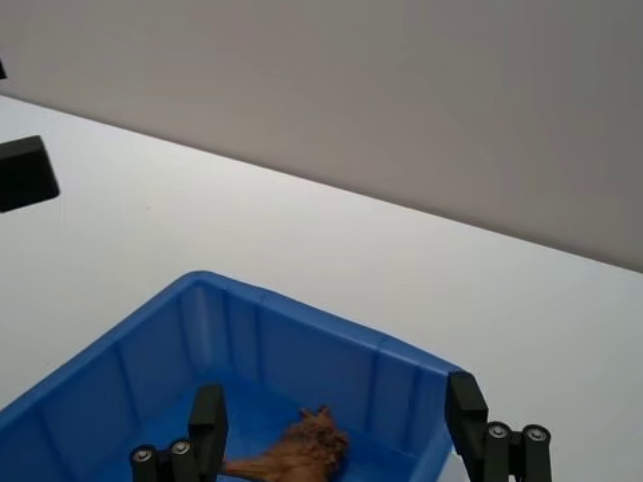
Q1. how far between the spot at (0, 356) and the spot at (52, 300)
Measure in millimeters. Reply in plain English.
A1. About 62mm.

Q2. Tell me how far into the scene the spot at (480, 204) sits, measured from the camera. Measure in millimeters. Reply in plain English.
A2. It's 512mm away.

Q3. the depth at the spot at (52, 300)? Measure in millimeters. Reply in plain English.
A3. Its depth is about 410mm.

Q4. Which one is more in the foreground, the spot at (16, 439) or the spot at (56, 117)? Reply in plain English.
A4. Should be the spot at (16, 439).

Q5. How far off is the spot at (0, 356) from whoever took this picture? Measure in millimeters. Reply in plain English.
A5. 358mm.

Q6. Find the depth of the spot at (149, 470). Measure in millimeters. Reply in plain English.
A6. Estimated at 140mm.

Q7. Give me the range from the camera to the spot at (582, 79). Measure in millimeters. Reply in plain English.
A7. 421mm.

